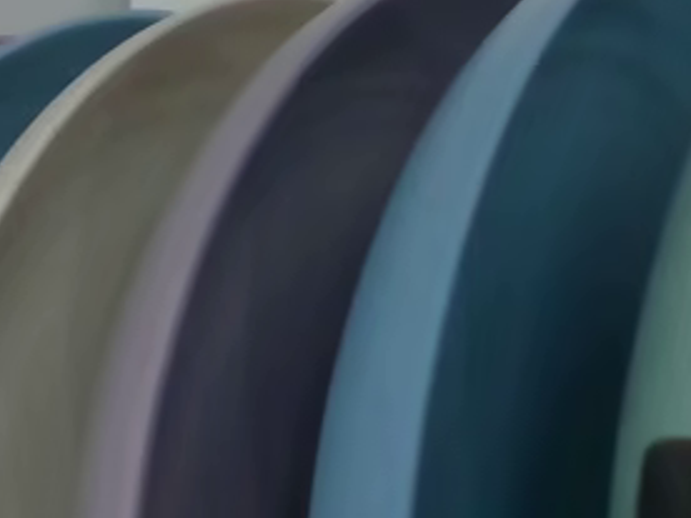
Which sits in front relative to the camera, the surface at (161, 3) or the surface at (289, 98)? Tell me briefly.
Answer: The surface at (289, 98), by the look of it.
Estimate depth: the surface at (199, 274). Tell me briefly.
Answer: Somewhere near 187mm.
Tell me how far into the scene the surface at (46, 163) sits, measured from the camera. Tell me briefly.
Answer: Roughly 224mm from the viewpoint.
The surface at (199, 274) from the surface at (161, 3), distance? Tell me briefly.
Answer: Approximately 269mm.
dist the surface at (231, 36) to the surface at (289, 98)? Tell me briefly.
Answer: About 53mm, straight-line.
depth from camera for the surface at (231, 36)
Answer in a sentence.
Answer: The surface at (231, 36) sits about 252mm away.
